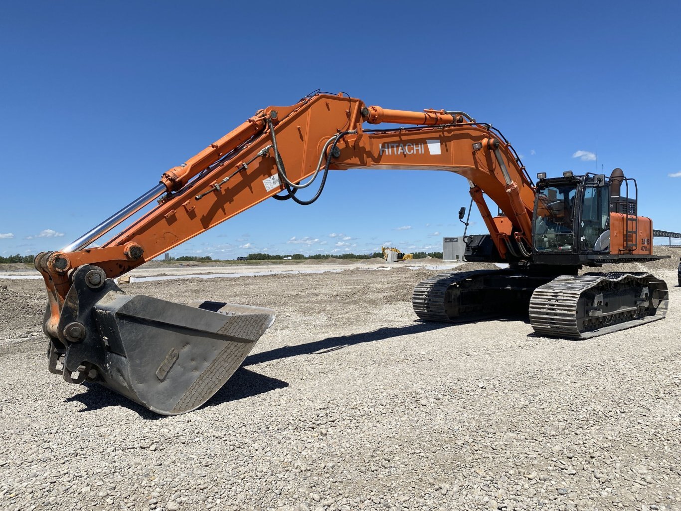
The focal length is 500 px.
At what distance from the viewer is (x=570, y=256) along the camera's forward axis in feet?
29.9

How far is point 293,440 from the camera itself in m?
4.24

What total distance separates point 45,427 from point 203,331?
5.43 feet

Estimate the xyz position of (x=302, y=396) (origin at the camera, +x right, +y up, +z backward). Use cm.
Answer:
(-41, -151, -538)

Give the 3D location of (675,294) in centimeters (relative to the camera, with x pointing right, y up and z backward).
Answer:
(1066, -125, -1596)

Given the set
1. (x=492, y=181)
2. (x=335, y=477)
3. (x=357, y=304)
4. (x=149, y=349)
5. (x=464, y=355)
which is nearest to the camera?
(x=335, y=477)

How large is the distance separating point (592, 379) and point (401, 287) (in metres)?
12.5

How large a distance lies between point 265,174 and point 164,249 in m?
1.63

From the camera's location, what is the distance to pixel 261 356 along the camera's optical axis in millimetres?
7473

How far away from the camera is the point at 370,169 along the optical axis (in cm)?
781

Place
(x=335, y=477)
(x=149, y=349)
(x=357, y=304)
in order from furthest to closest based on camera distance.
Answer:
(x=357, y=304), (x=149, y=349), (x=335, y=477)

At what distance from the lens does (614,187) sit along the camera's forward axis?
10.3 metres

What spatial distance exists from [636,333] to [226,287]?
16.0 metres

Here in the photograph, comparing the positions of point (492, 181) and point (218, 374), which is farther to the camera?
point (492, 181)

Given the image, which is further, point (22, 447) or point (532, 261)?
point (532, 261)

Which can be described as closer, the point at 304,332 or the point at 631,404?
the point at 631,404

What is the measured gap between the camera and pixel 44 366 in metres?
7.18

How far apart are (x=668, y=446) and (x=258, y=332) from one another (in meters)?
3.90

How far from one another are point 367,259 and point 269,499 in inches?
2121

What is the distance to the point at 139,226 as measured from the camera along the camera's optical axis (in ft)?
18.5

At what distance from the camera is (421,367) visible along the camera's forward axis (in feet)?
21.3

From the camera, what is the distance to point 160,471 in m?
3.74

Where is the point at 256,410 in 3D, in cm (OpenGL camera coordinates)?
(-84, -154, -500)
